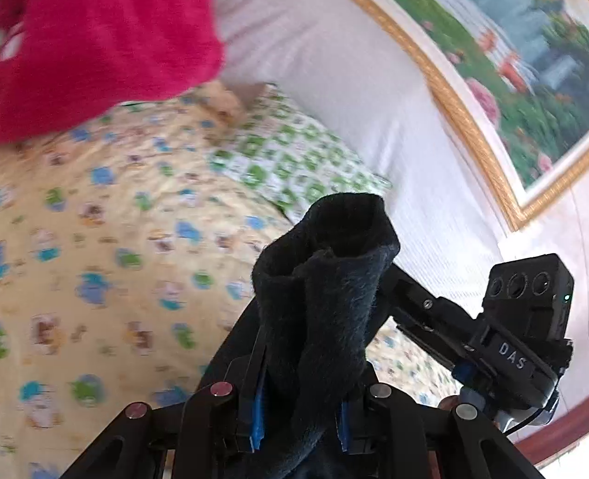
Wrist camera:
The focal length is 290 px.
<question>i need the depth for the dark navy fleece pants at (322, 307)
Roughly is fine. Don't guess: give 'absent' if it isn't shown.</question>
<answer>It's roughly 3 in from the lens.</answer>
<question>Any yellow cartoon-print bedsheet in view? Write 1 for yes and 0 for no.</question>
<answer>1</answer>
